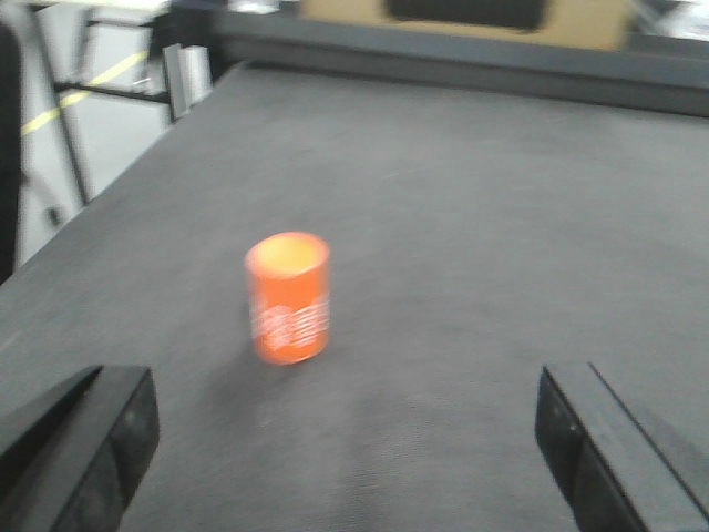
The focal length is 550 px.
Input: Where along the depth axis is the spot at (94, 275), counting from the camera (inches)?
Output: 17.7 in
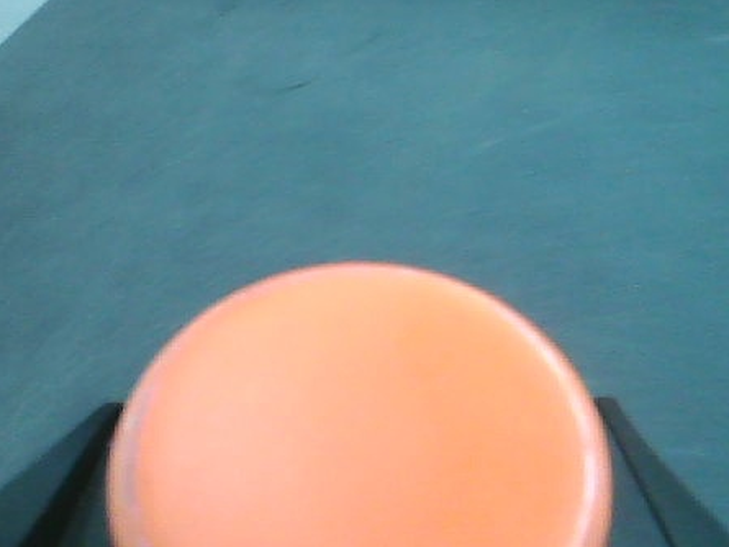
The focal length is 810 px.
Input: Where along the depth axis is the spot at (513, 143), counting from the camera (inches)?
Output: 15.9 in
